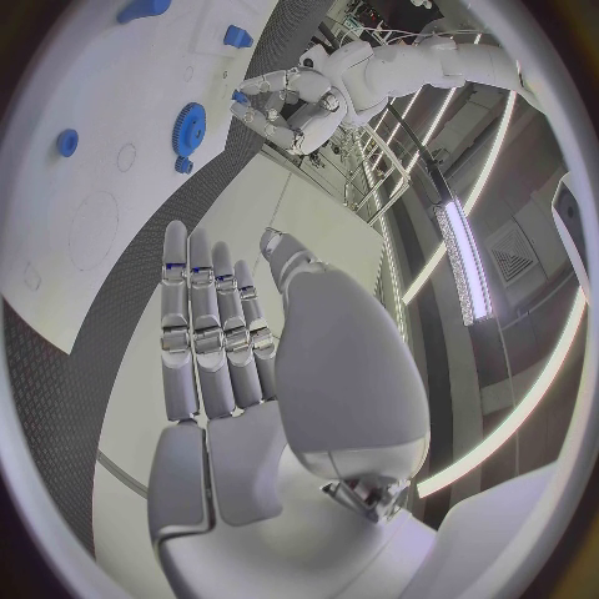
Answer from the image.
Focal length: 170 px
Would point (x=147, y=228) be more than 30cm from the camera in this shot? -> no
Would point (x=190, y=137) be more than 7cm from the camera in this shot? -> yes
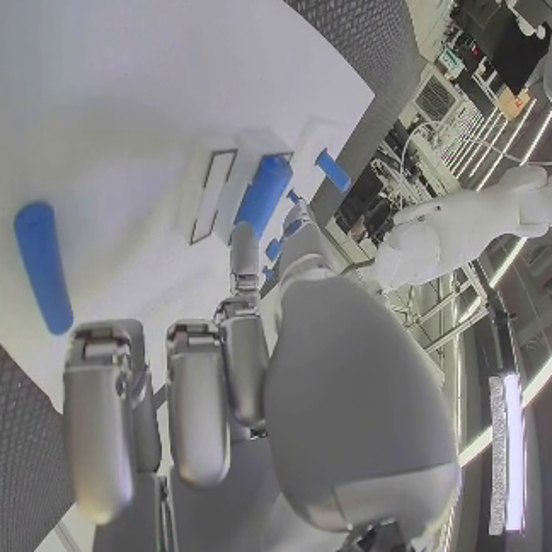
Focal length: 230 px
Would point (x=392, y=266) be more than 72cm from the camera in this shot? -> no
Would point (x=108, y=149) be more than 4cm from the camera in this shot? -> yes
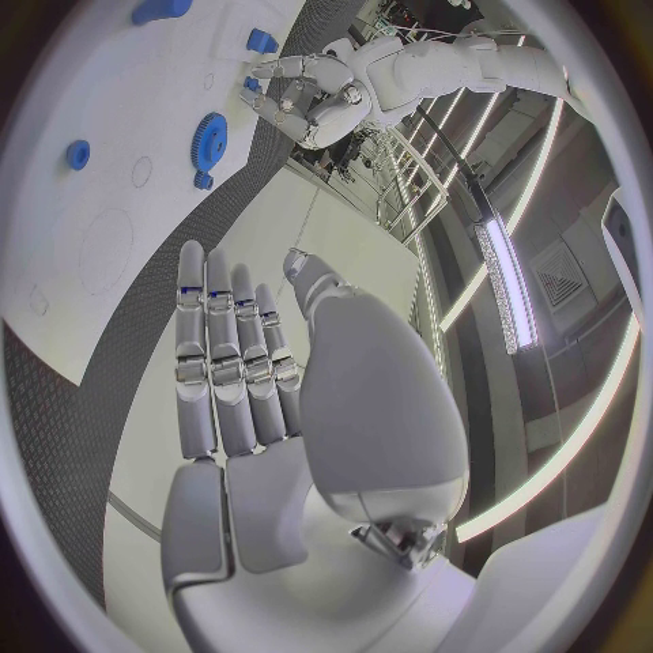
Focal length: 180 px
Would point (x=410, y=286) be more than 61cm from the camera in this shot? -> yes
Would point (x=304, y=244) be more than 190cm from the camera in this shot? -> no
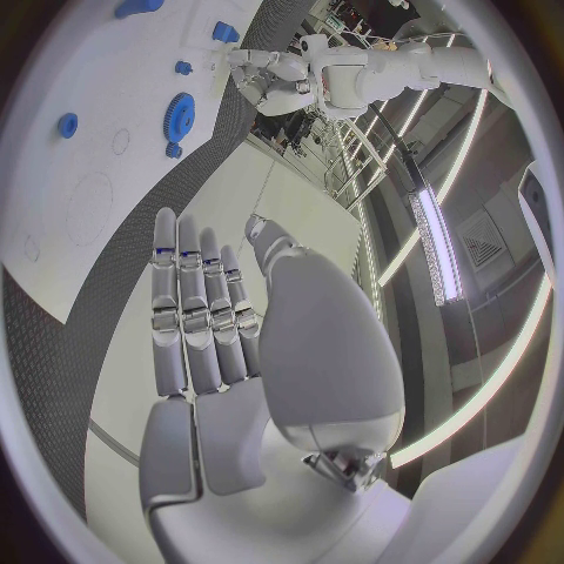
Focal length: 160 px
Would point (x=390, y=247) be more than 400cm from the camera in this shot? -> no
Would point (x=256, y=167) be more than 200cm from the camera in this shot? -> no
